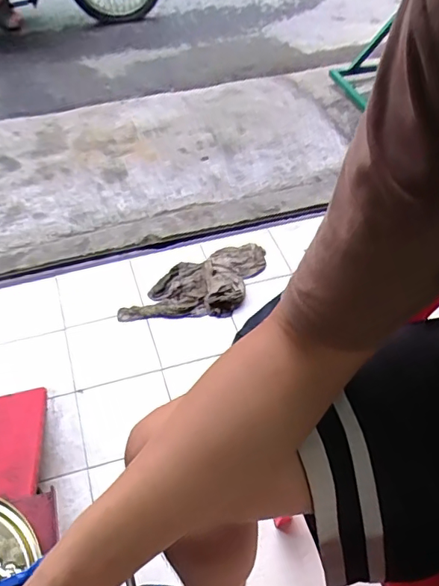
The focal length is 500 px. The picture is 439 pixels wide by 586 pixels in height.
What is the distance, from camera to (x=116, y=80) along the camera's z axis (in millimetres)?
2659

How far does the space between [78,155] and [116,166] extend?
174mm

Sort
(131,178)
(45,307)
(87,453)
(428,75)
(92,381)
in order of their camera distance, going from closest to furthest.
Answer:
(428,75)
(87,453)
(92,381)
(45,307)
(131,178)

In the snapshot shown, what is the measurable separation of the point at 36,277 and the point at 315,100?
1.352m

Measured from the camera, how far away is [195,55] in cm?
270.4

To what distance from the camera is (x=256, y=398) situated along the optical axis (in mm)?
347

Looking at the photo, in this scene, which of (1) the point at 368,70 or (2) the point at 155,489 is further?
(1) the point at 368,70

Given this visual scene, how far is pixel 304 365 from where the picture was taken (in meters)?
0.355

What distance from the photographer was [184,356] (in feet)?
3.763

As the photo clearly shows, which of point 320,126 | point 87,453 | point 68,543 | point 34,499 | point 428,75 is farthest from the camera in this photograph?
point 320,126

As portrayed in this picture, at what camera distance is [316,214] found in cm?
152.8

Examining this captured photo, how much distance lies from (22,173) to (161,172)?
0.490 metres

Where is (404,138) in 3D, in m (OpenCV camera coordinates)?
(0.095, -0.075, 0.281)

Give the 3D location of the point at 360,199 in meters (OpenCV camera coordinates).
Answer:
(0.081, -0.050, 0.304)

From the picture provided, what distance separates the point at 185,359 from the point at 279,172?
0.866m

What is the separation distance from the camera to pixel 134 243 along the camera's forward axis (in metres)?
1.492

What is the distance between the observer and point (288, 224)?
1.480m

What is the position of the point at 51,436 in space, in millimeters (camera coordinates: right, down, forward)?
(-353, 301, 996)

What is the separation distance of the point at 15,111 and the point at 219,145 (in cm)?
109.1

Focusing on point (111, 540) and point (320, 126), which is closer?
point (111, 540)

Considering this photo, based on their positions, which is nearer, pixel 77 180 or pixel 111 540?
pixel 111 540

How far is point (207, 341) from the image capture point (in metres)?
1.178

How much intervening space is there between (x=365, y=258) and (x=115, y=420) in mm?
829
